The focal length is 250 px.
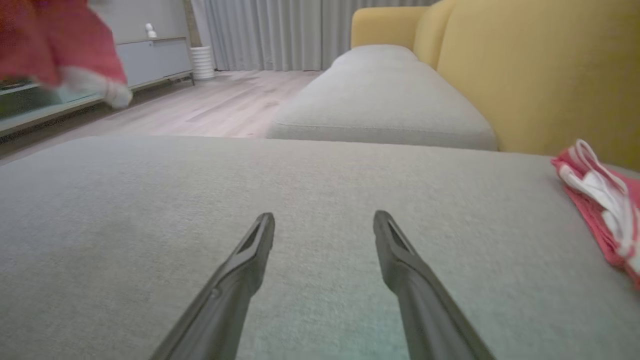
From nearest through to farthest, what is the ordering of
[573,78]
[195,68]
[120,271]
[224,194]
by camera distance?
[120,271], [224,194], [573,78], [195,68]

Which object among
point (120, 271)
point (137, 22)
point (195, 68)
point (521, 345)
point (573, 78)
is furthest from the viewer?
point (195, 68)

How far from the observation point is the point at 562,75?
0.412m

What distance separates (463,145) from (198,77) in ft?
11.446

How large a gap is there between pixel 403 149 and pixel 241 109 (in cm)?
191.0

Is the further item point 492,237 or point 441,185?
point 441,185

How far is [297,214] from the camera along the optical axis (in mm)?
225

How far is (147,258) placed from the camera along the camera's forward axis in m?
0.191

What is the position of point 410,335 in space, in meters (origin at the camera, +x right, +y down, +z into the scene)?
(0.026, 0.039, 0.069)

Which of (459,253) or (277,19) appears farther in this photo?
(277,19)

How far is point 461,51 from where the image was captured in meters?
0.956

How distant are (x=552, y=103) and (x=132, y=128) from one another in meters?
2.147

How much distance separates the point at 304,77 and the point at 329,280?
3.343 meters

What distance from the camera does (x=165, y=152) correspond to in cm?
36.2

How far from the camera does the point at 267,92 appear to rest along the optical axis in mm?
2426

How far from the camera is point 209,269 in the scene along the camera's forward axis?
181 millimetres

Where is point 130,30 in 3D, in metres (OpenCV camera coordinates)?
(-1.873, -1.680, 2.328)

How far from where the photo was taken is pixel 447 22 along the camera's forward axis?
128.7cm

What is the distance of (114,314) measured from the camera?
0.157m

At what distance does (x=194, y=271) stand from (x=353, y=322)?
0.118 m

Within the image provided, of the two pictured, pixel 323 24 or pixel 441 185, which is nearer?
pixel 441 185

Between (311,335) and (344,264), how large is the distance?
54 mm

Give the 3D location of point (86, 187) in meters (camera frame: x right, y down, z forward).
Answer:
(-0.280, -0.016, 0.285)
